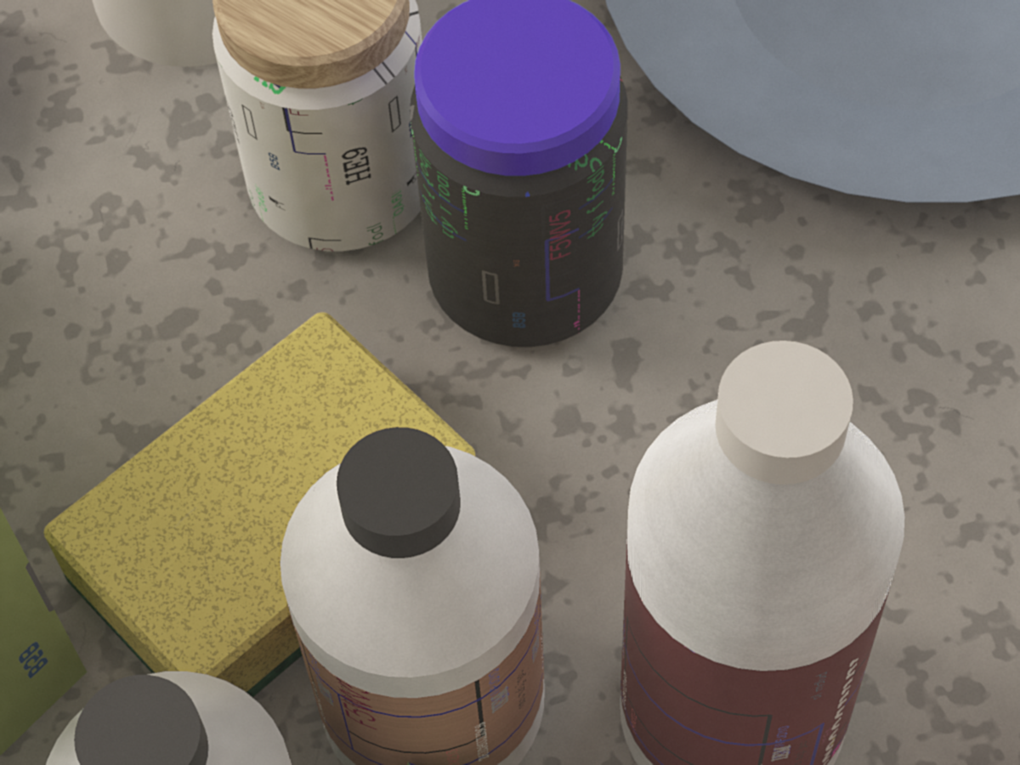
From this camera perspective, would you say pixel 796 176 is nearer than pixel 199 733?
No

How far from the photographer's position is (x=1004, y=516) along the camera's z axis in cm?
67.0

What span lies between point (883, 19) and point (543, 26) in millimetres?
185

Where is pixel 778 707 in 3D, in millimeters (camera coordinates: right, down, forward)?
(69, 84, 548)

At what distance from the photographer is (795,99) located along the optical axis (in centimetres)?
74.3

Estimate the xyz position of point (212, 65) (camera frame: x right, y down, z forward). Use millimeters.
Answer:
(-107, -115, 769)

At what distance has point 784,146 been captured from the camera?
2.380 ft

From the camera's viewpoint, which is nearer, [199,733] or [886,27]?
[199,733]

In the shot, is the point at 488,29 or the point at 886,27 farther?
the point at 886,27

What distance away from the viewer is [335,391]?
66.0 centimetres

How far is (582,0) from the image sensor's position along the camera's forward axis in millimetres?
779

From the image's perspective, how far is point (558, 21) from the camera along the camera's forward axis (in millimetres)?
632

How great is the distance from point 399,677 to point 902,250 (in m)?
0.27

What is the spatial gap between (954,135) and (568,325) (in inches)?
6.08

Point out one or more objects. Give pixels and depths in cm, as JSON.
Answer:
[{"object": "sponge", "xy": [229, 507], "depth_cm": 64.1}, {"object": "bottle", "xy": [418, 605], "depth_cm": 53.5}]

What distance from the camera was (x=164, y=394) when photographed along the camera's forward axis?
701mm

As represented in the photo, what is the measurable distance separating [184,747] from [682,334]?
0.27 meters

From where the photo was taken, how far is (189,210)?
0.74 meters
